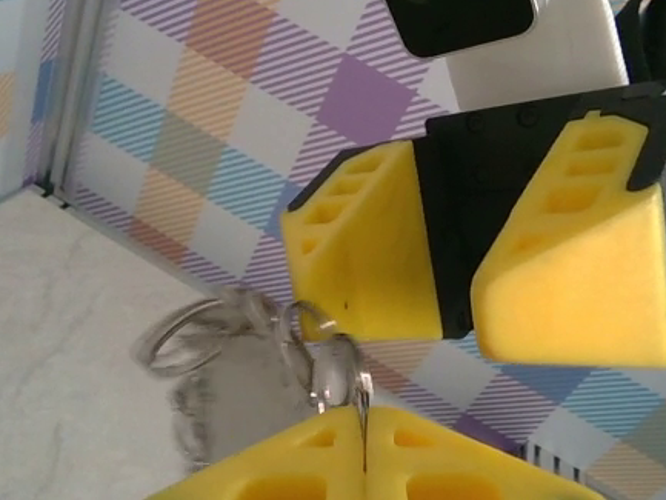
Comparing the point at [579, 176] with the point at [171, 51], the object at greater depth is the point at [171, 51].
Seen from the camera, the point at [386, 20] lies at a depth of 60.8 cm.
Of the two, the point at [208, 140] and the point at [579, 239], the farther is the point at [208, 140].
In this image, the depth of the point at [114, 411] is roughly 61.0 cm.
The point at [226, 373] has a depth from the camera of 12.1 cm.
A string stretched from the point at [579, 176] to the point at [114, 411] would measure 58.2 cm.
